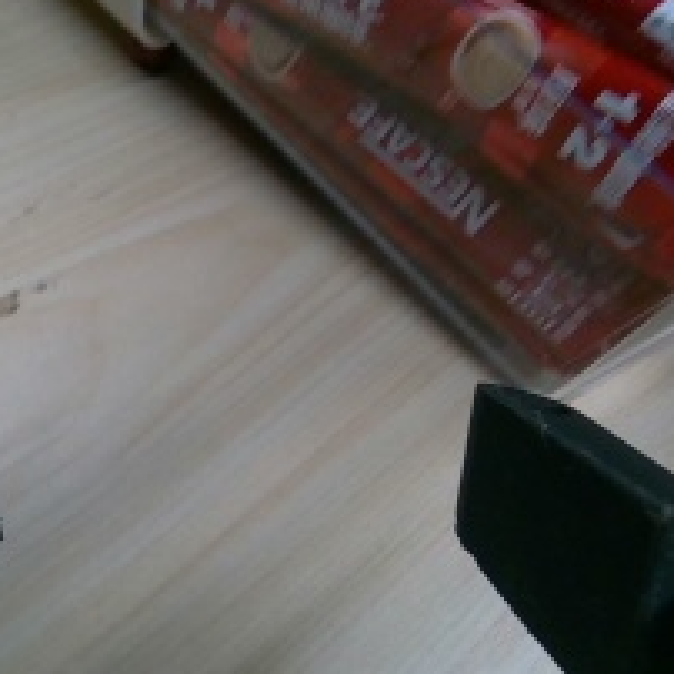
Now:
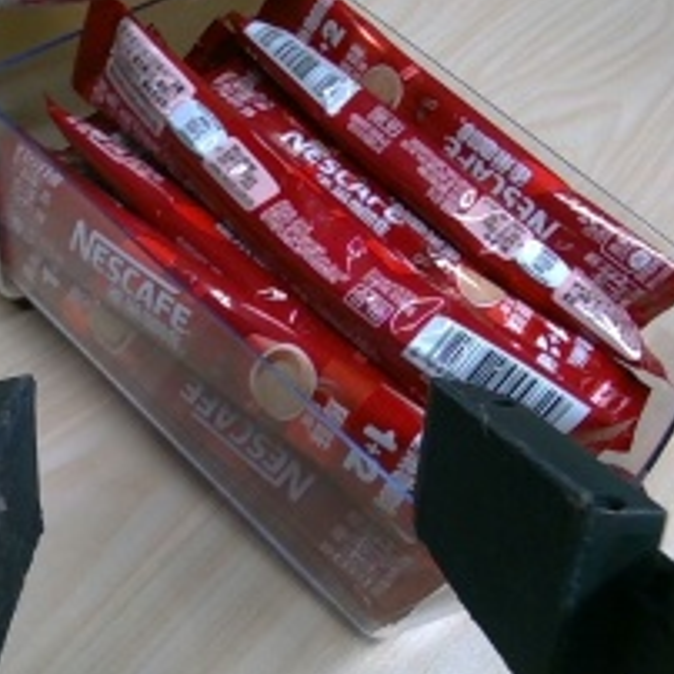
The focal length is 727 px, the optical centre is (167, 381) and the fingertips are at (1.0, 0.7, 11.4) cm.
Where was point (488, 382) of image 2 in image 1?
out of view
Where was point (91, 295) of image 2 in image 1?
[256, 6]
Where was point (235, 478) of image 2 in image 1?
[398, 227]
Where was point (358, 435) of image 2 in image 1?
[587, 107]
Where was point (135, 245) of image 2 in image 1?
out of view
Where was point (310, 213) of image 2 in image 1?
out of view
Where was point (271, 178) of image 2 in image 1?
out of view
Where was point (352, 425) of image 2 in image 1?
[580, 96]
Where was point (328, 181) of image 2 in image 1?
out of view
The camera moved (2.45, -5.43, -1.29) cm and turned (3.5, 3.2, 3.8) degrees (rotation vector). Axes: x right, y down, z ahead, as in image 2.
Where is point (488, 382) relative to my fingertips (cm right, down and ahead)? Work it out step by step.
In image 1: out of view, so can't triangulate
Depth ≈ 14.2 cm
Right of the camera = (x − centre x) × depth / focal length = (488 − 167) × 14.2 / 727 = 6.3 cm
Down from the camera = (y − centre y) × depth / focal length = (382 − 381) × 14.2 / 727 = 0.0 cm
From the fingertips = (right, down, depth) − fingertips = (6.3, 0.0, 14.2) − (1.0, 0.7, 11.4) = (5.3, -0.7, 2.8) cm
Between the fingers? no
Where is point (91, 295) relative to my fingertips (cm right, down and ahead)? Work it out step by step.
In image 1: (256, 6)
Lens distortion: small
Corrected for the turn = (256, 6) rotated by (-3.5, -3.2, -3.8) degrees = (190, 58)
Disparity in y = 58 − 295 = -237 px
Pixels from centre = 58 − 381 = -323 px
Depth = (focal length × move down − pixels from centre × move ahead) / disparity = (727 × (-5.43) − (-323) × (-1.29)) / (-237) = (-3947.61 − 416.67) / (-237) = -4364.28 / (-237) = 18.4 cm
Right of the camera = (x − centre x) × depth / focal length = (91 − 167) × 18.4 / 727 = -1.9 cm
Down from the camera = (y − centre y) × depth / focal length = (295 − 381) × 18.4 / 727 = -2.2 cm
From the fingertips = (right, down, depth) − fingertips = (-1.9, -2.2, 18.4) − (1.0, 0.7, 11.4) = (-2.9, -2.9, 7.0) cm
Between the fingers? no
